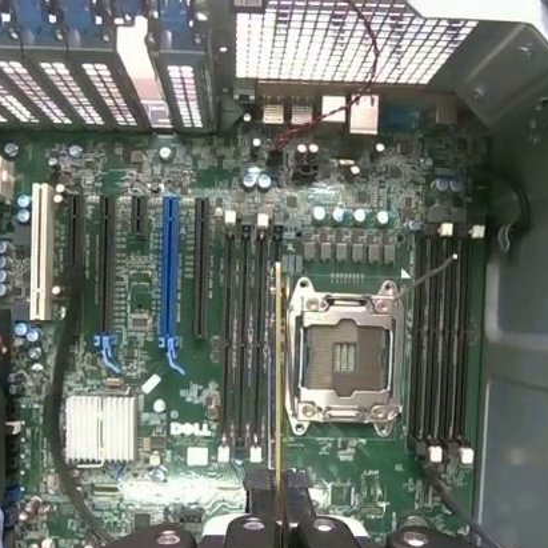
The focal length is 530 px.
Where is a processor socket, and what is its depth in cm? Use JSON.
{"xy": [346, 336], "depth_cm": 34.4}
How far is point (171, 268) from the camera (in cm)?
34.0
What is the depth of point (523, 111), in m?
0.271
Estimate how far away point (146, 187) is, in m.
0.342
